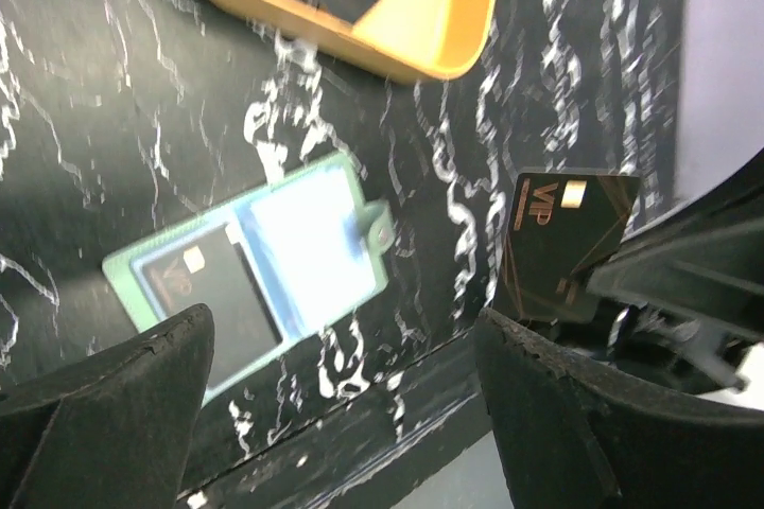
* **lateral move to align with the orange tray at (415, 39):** 4.7 cm right
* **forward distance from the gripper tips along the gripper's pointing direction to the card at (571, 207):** 6.9 cm
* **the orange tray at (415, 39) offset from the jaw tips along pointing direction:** 22.7 cm
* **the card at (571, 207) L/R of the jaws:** Right
